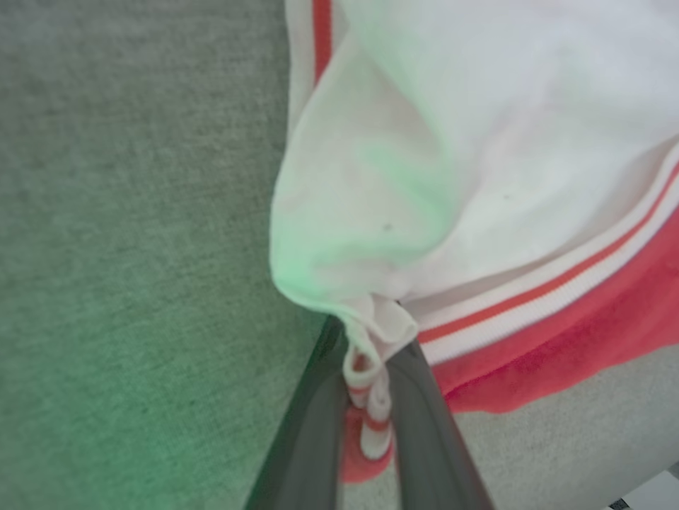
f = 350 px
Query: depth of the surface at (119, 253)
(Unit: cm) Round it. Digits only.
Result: 7
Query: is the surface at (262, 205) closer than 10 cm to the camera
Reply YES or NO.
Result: YES.
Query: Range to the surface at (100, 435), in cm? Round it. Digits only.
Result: 8
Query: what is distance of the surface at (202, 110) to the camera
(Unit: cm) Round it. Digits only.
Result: 6
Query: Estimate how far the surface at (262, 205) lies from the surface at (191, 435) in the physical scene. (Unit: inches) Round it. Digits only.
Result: 2
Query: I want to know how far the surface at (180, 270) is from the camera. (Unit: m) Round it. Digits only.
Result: 0.07
